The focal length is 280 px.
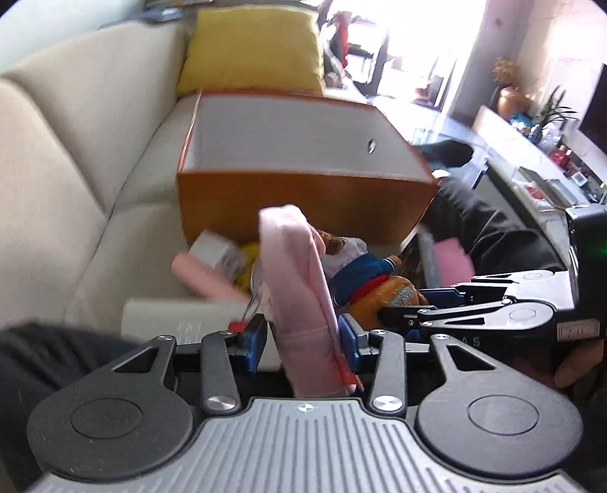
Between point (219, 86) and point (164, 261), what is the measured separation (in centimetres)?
60.8

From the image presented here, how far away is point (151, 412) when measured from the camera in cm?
5.2

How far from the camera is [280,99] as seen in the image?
354mm

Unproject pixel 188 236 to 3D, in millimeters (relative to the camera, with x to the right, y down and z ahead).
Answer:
(-118, -21, 277)

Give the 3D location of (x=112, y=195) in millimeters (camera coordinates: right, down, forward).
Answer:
(-303, -98, 370)

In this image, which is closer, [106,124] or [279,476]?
[279,476]

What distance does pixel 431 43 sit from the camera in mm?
2155

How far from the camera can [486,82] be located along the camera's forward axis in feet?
6.185

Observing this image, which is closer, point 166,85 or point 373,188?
point 373,188

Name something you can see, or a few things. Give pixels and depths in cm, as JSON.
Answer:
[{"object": "cream fabric sofa", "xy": [76, 152], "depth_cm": 27.6}, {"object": "yellow cushion", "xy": [254, 49], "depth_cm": 68.1}, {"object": "pink fabric pouch", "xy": [296, 288], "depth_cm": 12.2}]

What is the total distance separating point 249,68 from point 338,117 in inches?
19.13

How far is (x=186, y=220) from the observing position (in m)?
0.259

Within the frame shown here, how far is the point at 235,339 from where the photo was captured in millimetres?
100

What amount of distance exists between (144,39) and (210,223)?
1.928 ft

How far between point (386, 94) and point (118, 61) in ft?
8.361

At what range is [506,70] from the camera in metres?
1.598

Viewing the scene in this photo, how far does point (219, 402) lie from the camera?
61 millimetres

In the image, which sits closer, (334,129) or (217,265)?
(217,265)
